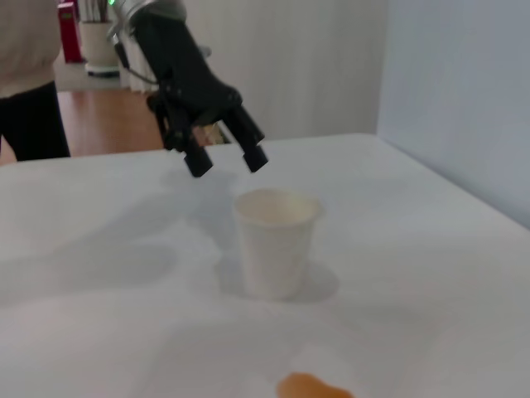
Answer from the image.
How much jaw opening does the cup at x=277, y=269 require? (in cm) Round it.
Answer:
approximately 6 centimeters
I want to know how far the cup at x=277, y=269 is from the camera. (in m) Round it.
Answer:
approximately 0.40 meters
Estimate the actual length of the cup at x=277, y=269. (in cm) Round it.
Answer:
approximately 9 centimeters
